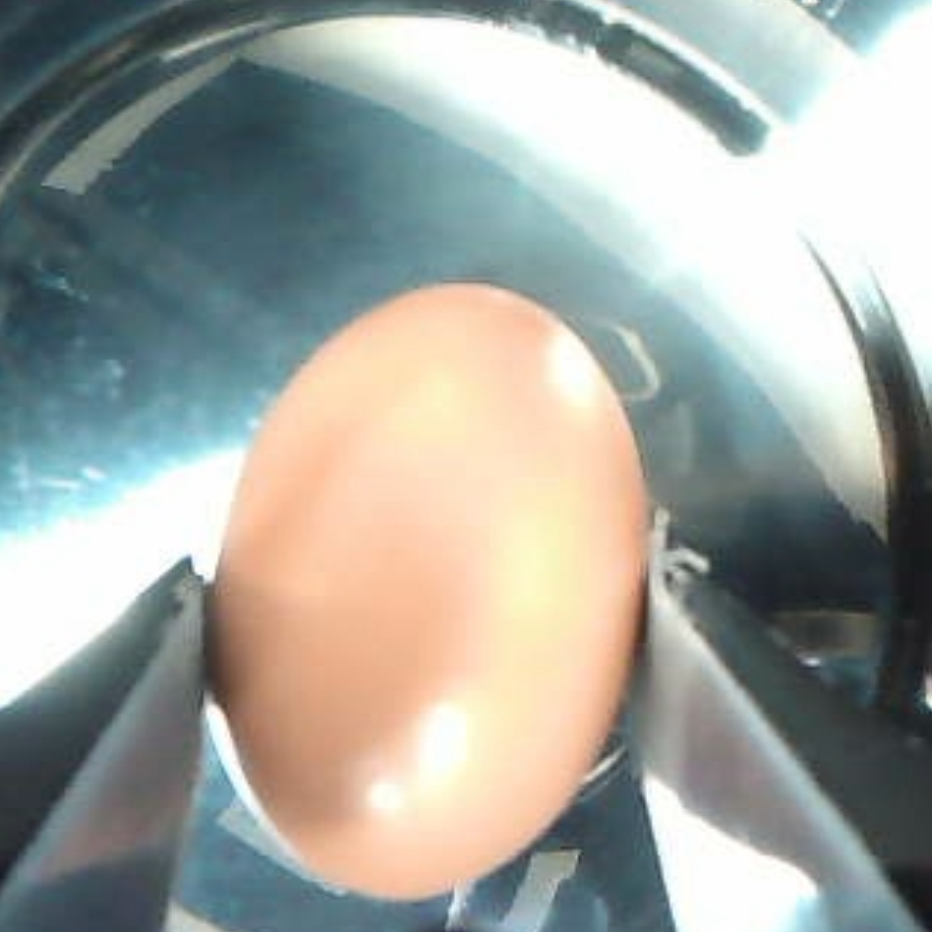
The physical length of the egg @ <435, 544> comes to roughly 56 millimeters.
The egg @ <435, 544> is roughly 38 millimeters across.
